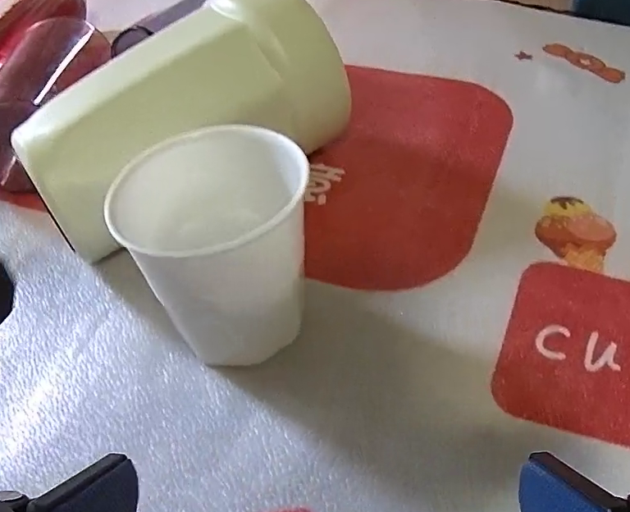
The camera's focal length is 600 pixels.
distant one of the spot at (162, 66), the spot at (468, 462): the spot at (162, 66)
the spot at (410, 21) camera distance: 403 millimetres
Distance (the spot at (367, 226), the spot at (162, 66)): 106 millimetres
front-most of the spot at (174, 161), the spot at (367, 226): the spot at (174, 161)
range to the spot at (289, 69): 236 millimetres
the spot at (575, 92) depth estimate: 324 millimetres
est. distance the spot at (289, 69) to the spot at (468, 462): 160 millimetres
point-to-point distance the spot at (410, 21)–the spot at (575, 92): 133 millimetres
